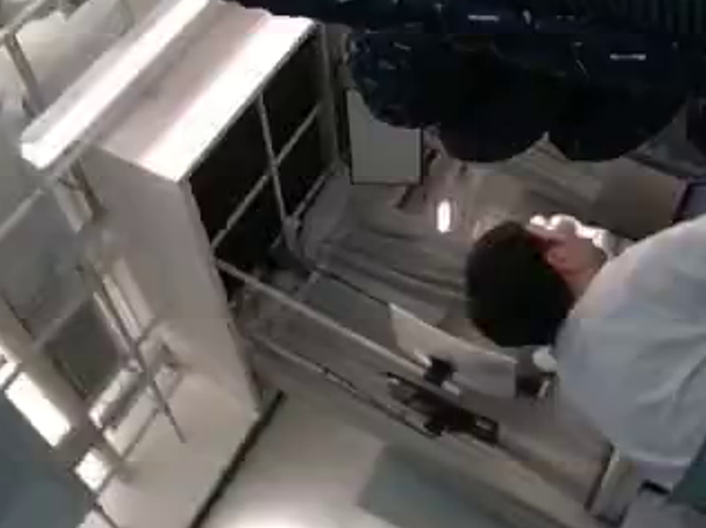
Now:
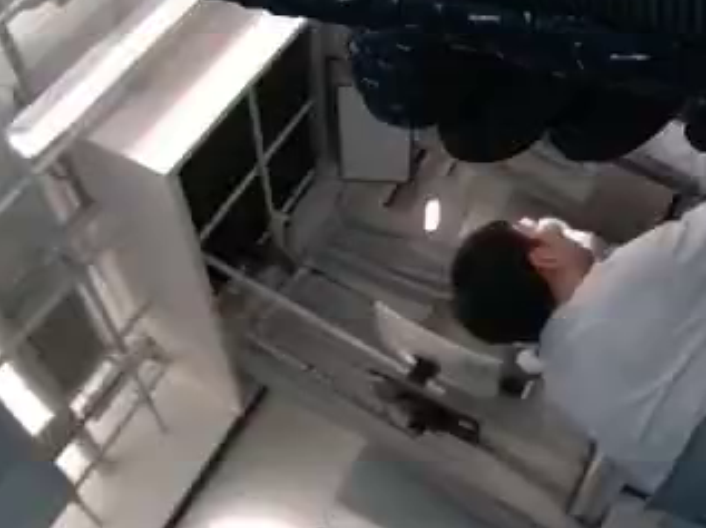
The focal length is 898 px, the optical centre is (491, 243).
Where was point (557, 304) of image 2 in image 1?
[572, 302]
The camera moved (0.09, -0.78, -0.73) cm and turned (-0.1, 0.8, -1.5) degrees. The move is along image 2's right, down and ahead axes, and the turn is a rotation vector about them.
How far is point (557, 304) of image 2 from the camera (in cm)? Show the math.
In image 1: (572, 302)
Lens distortion: small
Without the rotation = (572, 302) rotated by (0.1, -0.8, 1.5) degrees = (558, 302)
Disparity in y = 302 − 304 = -2 px, too small to triangulate
Depth ≈ 124.1 cm
